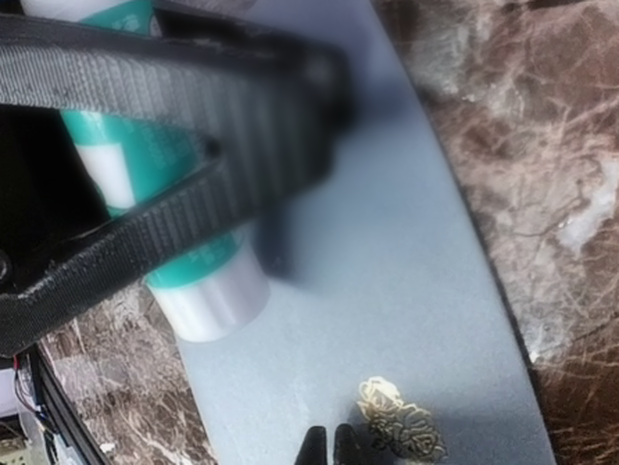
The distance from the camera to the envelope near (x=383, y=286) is 3 inches.
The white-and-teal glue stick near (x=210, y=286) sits 3 inches from the camera.
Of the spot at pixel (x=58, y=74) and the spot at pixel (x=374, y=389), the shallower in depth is the spot at pixel (x=58, y=74).
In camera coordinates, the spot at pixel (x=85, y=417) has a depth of 11 inches.
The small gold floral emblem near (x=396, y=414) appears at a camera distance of 4 inches.
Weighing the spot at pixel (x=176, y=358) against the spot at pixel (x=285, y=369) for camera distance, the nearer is the spot at pixel (x=285, y=369).
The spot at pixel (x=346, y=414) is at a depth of 4 inches.
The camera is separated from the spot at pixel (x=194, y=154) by 3 inches.
